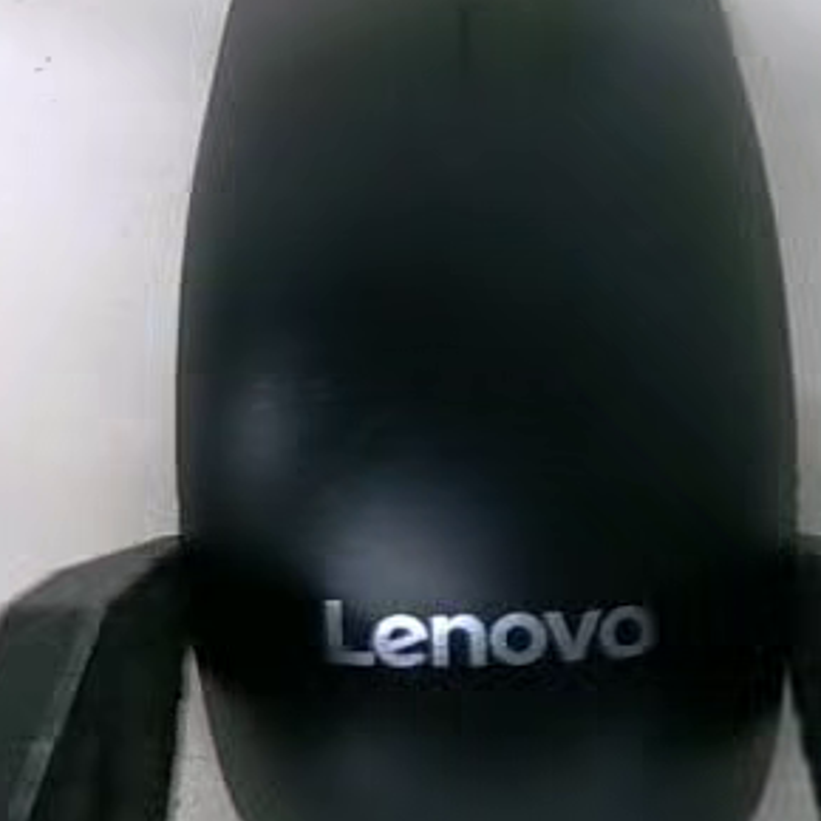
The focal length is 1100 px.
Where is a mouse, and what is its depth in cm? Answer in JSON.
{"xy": [488, 474], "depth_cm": 8.9}
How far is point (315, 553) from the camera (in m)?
0.092
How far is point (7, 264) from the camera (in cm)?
12.8
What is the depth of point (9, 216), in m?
0.129
